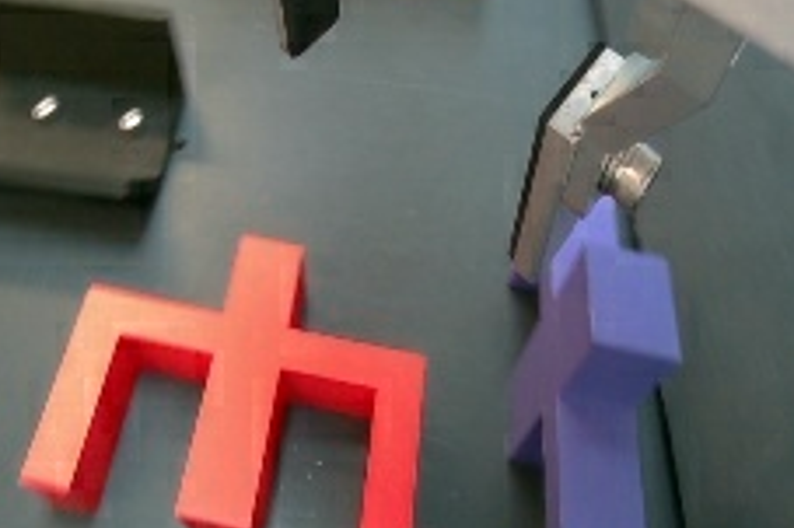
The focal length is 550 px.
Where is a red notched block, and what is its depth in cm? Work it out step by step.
Location: (253, 358)
Edges: (67, 351), (418, 429)
Size in the image = sqrt((418 - 67)^2 + (429 - 351)^2) = 360 px
Physical size ≈ 15.5 cm
Depth = focal length * physical size / size in the image = 550 * 15.5 / 360 = 23.7 cm
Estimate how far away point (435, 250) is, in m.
0.308
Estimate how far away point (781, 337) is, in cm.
24.4
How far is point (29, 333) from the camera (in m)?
0.270
